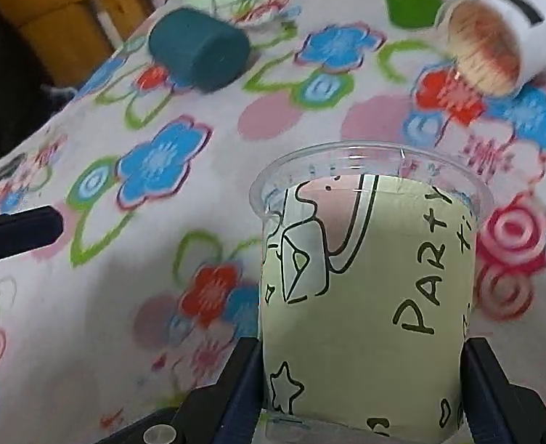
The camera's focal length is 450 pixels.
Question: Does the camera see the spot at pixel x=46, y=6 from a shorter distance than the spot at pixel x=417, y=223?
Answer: no

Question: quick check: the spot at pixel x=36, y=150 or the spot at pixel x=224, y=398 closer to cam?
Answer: the spot at pixel x=224, y=398

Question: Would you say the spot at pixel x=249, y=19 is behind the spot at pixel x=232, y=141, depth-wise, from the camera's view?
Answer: yes

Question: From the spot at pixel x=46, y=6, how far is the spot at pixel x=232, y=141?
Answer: ~0.779 m

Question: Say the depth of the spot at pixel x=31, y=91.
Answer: ~0.934 m

